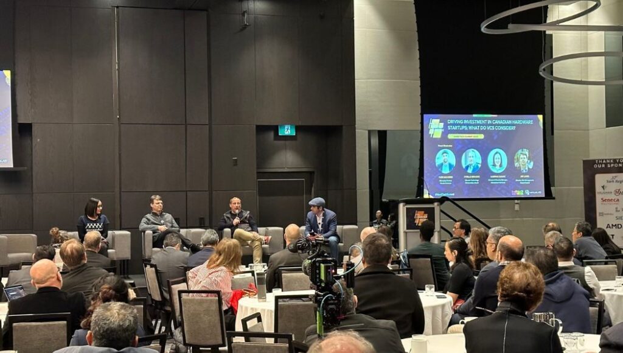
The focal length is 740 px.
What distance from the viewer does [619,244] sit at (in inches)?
521

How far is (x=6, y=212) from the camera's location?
42.1ft

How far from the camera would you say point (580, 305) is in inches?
187

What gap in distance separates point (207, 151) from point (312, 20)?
129 inches

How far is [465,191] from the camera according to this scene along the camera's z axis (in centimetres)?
1555

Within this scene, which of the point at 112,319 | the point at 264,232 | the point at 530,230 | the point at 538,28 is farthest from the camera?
the point at 530,230

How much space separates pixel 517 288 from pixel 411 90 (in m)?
12.9

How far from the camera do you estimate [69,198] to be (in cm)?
1303

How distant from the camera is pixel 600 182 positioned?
13.7 metres

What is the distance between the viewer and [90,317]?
4.17 metres

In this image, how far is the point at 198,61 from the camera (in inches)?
542

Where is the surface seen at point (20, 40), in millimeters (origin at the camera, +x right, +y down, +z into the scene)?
(-5001, -2336, 12766)

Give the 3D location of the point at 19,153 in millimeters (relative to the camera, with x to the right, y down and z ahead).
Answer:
(-5009, -392, 12758)

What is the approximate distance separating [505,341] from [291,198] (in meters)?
11.9

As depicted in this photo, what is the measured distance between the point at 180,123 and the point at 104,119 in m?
1.35

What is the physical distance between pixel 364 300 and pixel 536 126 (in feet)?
40.8

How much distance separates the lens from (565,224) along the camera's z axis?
55.7 ft

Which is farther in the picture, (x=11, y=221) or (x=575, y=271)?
(x=11, y=221)

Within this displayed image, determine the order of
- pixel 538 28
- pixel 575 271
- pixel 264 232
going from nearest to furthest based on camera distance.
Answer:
pixel 575 271 → pixel 538 28 → pixel 264 232

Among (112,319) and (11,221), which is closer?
(112,319)

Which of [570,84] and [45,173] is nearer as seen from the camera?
[45,173]

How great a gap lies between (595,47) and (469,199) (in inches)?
195

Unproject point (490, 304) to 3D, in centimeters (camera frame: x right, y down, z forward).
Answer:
(132, 94, 546)
